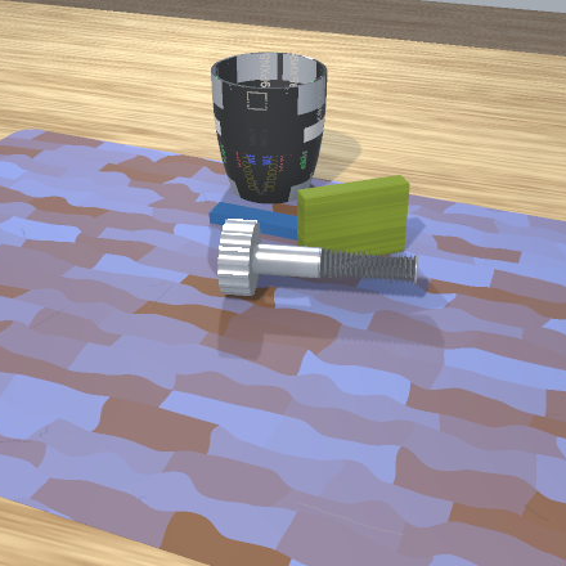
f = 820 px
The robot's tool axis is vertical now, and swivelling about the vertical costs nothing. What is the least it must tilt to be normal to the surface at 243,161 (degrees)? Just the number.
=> 81
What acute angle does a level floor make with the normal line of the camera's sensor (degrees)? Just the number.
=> 33
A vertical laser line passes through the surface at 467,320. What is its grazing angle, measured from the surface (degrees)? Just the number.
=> 90
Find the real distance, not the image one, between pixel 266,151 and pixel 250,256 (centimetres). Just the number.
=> 12.9
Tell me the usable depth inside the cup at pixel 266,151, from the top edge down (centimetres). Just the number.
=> 8.8
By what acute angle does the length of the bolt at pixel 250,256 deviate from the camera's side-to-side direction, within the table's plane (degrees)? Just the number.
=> 8
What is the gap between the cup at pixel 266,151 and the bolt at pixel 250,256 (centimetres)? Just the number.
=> 9.0
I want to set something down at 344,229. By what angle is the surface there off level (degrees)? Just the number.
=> 90
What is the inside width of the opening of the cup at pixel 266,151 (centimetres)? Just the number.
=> 8.2
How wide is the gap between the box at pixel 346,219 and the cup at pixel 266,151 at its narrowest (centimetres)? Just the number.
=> 7.4
